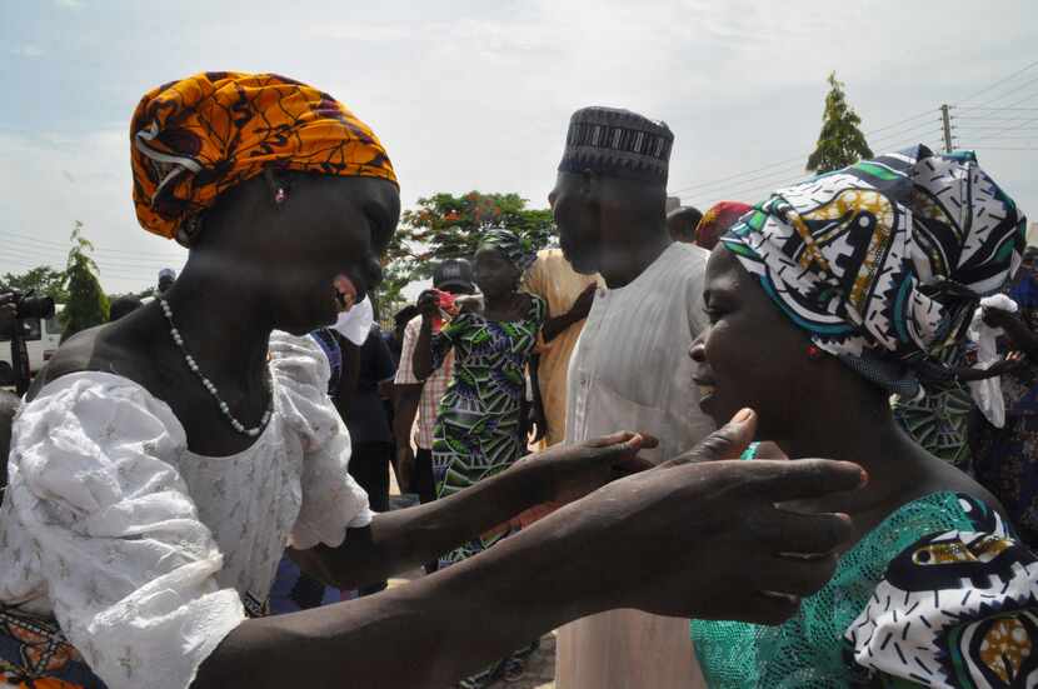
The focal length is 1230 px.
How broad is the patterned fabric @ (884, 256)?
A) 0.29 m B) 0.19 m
A
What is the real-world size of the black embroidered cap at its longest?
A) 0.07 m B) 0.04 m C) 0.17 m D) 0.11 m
C
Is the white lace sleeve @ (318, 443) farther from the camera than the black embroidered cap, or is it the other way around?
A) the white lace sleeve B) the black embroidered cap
B
